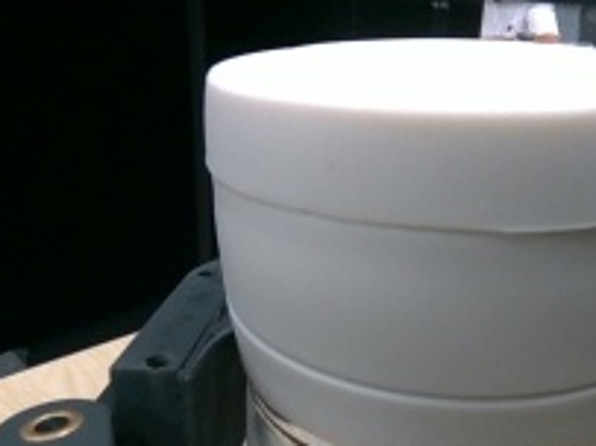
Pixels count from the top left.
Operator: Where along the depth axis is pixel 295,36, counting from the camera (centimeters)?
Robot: 161.2cm.
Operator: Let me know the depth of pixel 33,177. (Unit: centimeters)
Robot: 131.8cm.
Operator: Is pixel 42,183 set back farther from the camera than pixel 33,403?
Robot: Yes.
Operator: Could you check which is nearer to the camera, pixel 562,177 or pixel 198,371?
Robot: Pixel 562,177.
